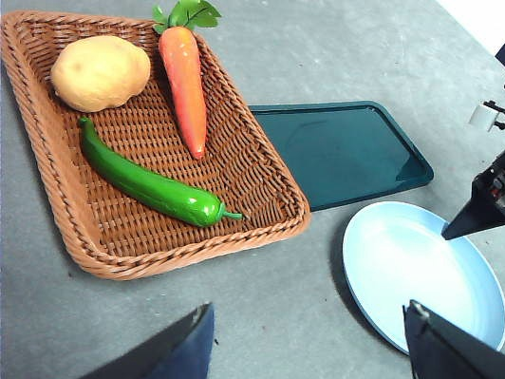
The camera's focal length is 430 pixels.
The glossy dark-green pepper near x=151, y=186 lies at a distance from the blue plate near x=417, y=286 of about 11 inches.
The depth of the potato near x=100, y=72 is 15 inches.
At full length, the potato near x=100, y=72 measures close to 4 inches.
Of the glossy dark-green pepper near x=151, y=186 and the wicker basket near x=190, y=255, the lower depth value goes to the wicker basket.
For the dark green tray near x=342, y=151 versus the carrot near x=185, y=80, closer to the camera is the carrot.
